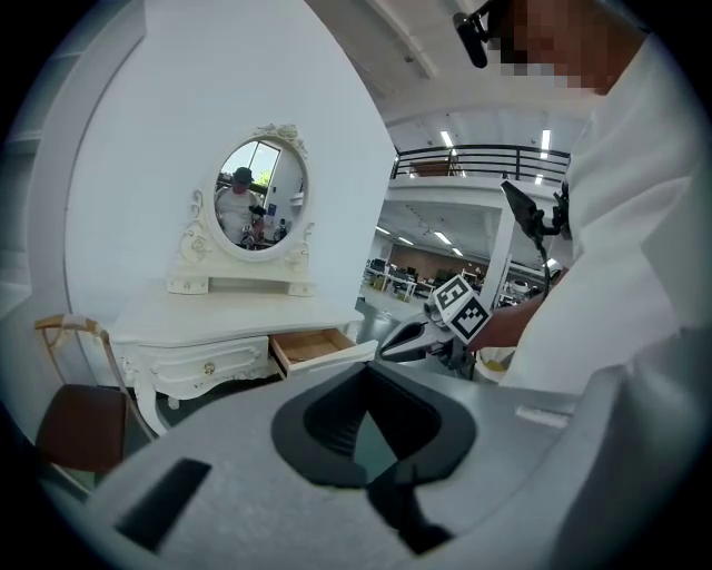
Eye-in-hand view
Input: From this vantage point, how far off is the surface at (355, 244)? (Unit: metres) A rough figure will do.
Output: About 1.29 m
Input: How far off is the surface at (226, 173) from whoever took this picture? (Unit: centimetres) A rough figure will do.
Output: About 57 cm
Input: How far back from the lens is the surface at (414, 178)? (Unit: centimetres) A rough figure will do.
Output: About 322 cm
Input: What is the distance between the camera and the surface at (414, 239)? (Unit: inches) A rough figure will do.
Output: About 230 in
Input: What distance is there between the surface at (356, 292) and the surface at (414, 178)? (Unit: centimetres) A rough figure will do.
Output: About 318 cm
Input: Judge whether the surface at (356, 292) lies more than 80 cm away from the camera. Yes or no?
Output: Yes
